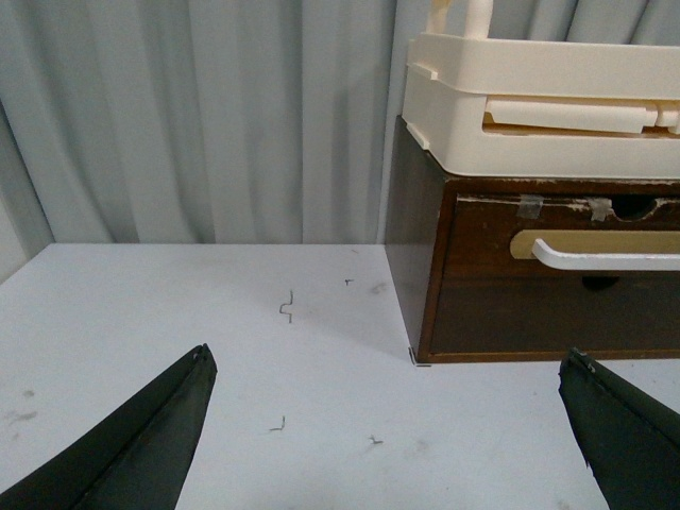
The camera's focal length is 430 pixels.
The white table at pixel (266, 318) or the spot at pixel (165, 396), farther from camera?
Of the white table at pixel (266, 318) and the spot at pixel (165, 396), the one farther from the camera is the white table at pixel (266, 318).

Determine whether the spot at pixel (592, 190) is positioned farther from the camera than the spot at pixel (440, 374).
No

Give me the depth of the spot at pixel (461, 115).
Seen from the camera, the spot at pixel (461, 115) lies at a depth of 0.337 meters.

